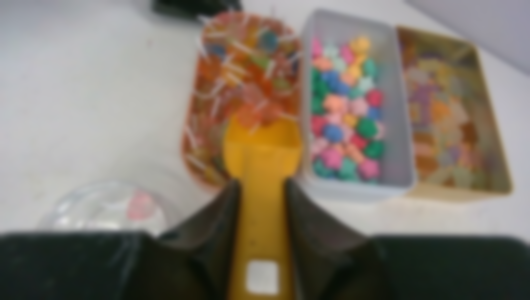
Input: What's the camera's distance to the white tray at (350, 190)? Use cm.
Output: About 22.9 centimetres.
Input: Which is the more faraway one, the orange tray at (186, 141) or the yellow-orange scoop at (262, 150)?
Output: The orange tray is the farther one.
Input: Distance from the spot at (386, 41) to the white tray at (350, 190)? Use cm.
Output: Around 18.4 centimetres, point to point.
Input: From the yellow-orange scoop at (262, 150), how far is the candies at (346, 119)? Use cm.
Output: Approximately 16.3 centimetres.
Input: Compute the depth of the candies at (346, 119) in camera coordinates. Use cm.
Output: 29.2 centimetres or so.
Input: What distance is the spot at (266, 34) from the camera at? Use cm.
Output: 25.6 centimetres, roughly.
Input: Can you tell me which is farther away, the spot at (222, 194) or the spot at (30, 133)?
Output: The spot at (30, 133) sits farther back.
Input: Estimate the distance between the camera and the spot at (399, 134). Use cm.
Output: The camera is 26.1 centimetres from the spot at (399, 134).
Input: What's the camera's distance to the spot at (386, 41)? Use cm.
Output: That's 30.1 centimetres.
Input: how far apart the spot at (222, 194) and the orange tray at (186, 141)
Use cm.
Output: Roughly 12.2 centimetres in a straight line.
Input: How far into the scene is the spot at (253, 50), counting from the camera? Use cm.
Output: I'd estimate 25.2 centimetres.
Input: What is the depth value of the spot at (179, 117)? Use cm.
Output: Around 27.5 centimetres.
